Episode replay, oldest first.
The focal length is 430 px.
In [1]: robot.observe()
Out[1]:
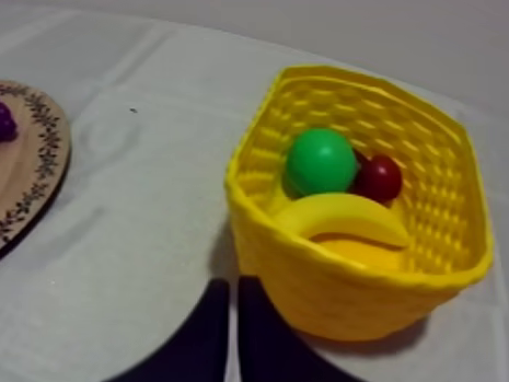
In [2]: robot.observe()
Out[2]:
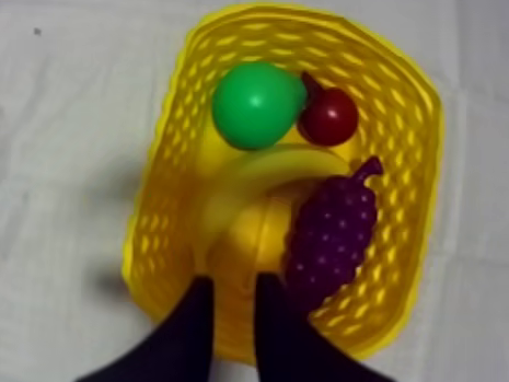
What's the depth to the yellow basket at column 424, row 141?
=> 27.5 centimeters, roughly.
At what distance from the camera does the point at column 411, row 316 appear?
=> 34.3 centimeters from the camera.
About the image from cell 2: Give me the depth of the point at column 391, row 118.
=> Maybe 30.6 centimeters.
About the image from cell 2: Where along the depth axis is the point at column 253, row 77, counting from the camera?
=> Close to 29.0 centimeters.
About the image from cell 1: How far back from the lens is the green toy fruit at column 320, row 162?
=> Roughly 35.5 centimeters.
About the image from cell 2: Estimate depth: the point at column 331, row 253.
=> 27.9 centimeters or so.
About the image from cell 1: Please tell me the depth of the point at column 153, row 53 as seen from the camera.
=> Maybe 53.5 centimeters.
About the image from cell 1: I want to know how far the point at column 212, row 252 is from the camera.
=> About 32.7 centimeters from the camera.
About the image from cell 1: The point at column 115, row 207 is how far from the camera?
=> 34.1 centimeters from the camera.
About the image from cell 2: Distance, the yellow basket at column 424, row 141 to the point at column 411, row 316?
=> It's about 16.1 centimeters.
